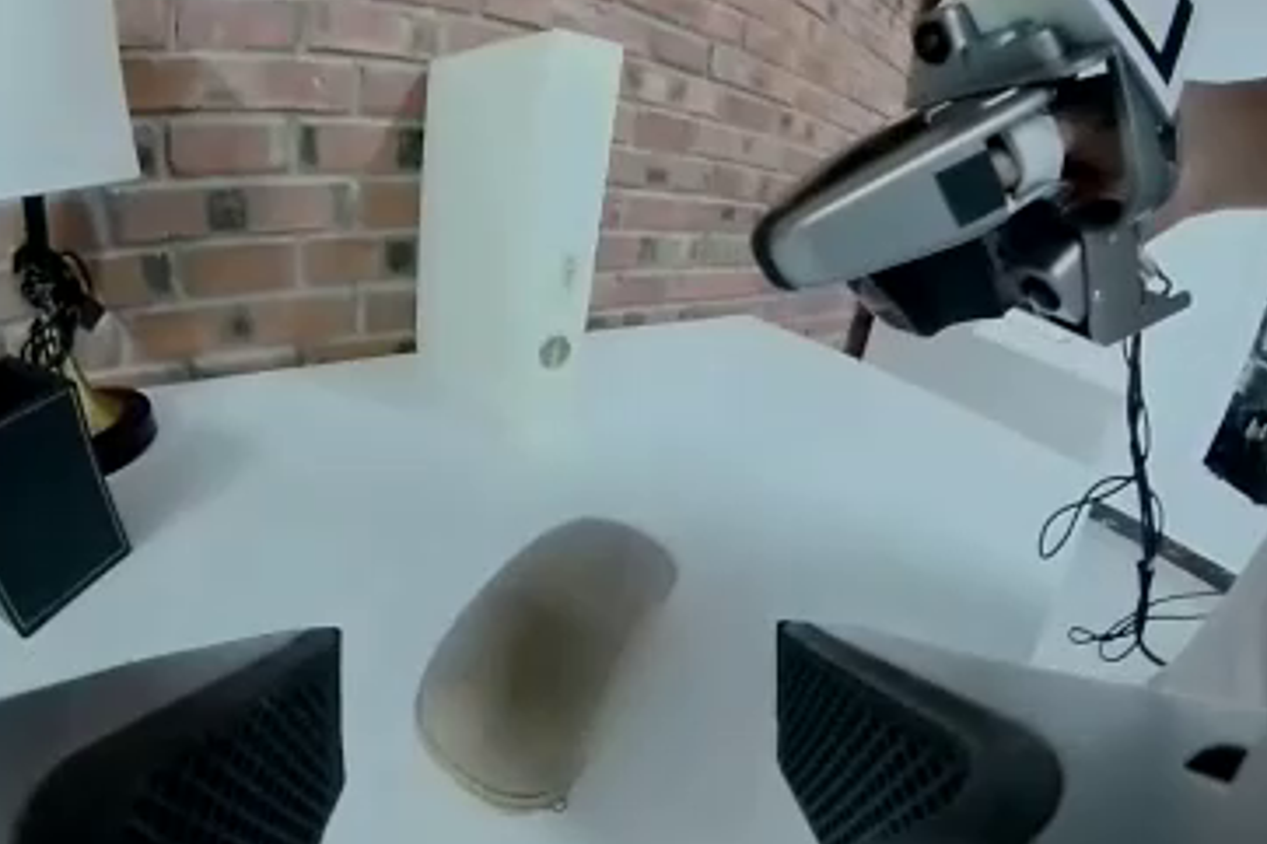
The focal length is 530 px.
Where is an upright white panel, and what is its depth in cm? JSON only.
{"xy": [516, 208], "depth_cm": 38.7}
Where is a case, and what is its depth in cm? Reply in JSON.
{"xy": [544, 660], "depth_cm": 20.4}
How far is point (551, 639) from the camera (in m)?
0.211
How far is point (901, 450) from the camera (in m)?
0.523
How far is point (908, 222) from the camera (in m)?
0.147
